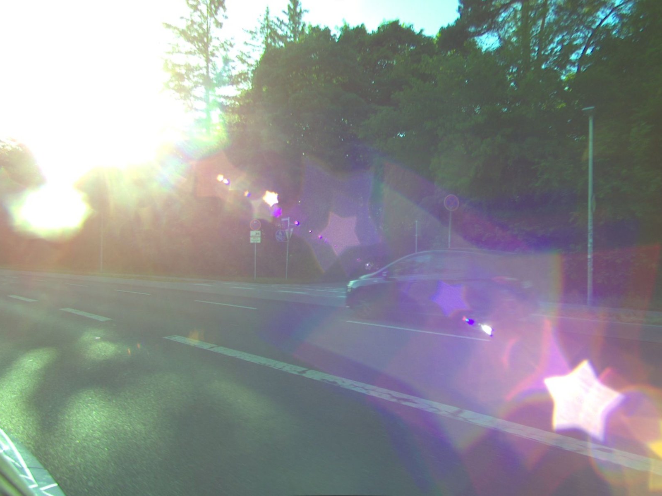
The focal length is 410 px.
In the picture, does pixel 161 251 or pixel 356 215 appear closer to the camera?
pixel 161 251

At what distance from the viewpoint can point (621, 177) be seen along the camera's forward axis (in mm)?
12960

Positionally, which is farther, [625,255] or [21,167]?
[21,167]

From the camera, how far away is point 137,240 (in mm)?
33275

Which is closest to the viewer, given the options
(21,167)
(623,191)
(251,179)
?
(623,191)

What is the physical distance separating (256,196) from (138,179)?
14.9 metres

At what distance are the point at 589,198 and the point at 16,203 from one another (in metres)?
52.3

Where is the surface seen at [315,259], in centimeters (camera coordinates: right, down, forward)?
(-92, 69, 2499)

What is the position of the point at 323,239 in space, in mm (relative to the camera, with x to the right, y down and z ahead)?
(-471, -572, 27738)

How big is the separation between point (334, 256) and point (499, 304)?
19.2 m

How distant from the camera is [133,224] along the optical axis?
3298 cm

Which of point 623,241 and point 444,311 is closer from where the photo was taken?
point 444,311

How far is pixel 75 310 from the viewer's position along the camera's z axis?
1127cm

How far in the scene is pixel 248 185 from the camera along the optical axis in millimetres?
26143

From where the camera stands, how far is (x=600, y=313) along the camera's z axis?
5.99 m

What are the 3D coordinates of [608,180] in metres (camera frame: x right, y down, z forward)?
(8.94, -2.12, 13.03)

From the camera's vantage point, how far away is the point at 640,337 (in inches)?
260

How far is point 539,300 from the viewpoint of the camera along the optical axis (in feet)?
20.8

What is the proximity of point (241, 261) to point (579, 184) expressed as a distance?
19064 millimetres

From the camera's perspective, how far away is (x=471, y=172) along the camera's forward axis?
16.8 metres

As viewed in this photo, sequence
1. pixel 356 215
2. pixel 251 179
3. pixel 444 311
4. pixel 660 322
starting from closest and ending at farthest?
1. pixel 444 311
2. pixel 660 322
3. pixel 251 179
4. pixel 356 215

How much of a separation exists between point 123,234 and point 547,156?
30466 millimetres

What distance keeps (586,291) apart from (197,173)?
1102 inches
